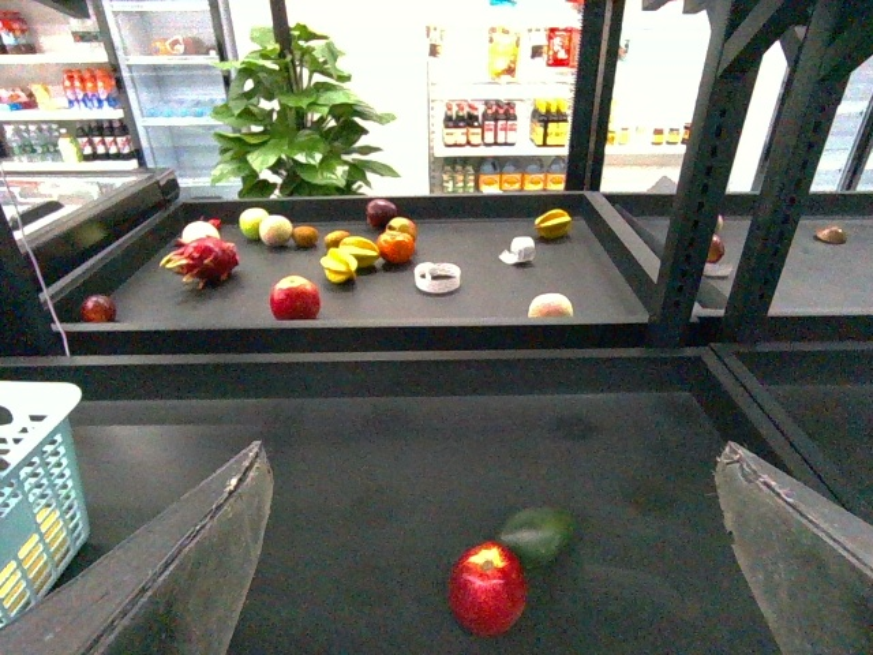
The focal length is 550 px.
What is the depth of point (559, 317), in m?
0.907
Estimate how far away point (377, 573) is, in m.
0.575
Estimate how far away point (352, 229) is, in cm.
149.2
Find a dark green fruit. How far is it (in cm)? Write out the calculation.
Position in the image: (538, 534)
Edge pixels: (520, 511), (559, 553)
Apparent size = sqrt((559 - 520)^2 + (553 - 511)^2) = 57 px
Real size: about 5.8 cm
Distance = focal length * real size / apparent size = 550 * 5.8 / 57 = 56.0 cm
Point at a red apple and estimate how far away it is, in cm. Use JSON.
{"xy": [487, 588], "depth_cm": 49.6}
